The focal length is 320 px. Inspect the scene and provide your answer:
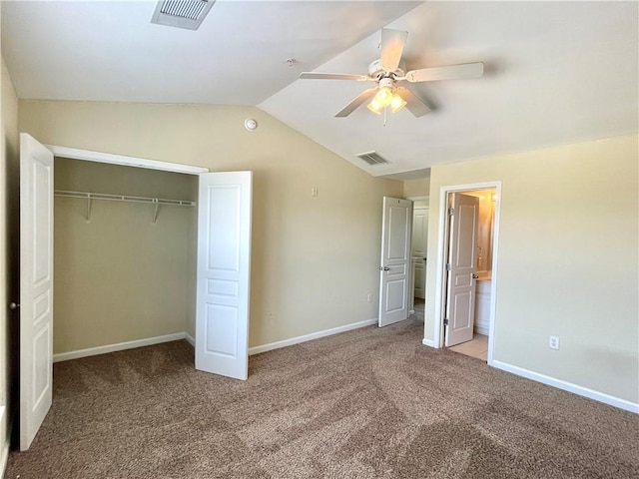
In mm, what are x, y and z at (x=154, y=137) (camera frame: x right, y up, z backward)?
(-1611, 998, -3150)

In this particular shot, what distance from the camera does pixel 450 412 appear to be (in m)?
2.73

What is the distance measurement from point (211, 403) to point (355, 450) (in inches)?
52.3

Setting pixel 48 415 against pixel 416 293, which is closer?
pixel 48 415

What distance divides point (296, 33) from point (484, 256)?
4888mm

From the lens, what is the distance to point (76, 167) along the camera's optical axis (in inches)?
144

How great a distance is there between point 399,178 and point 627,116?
3007 mm

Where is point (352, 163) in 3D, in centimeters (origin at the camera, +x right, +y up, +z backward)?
(50, 113, -479)

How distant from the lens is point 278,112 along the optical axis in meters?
3.81

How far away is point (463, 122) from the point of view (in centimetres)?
317

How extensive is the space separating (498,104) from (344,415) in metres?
2.95

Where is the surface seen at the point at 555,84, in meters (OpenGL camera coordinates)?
(1.79, 1.18, -2.45)

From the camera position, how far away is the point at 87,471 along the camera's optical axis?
201 cm

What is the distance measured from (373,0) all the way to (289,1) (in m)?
0.51

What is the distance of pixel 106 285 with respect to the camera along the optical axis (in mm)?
3883

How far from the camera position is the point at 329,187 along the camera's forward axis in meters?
4.57

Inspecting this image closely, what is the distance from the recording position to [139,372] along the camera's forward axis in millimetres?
3361

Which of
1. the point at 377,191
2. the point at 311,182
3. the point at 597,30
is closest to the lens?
the point at 597,30

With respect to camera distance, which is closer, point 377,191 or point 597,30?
point 597,30

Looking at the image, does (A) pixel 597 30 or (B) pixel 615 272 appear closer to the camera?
(A) pixel 597 30

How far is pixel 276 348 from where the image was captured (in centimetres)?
411

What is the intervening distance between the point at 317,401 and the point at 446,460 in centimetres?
113

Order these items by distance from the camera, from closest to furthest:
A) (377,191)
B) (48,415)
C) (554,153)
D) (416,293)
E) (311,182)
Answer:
(48,415) < (554,153) < (311,182) < (377,191) < (416,293)
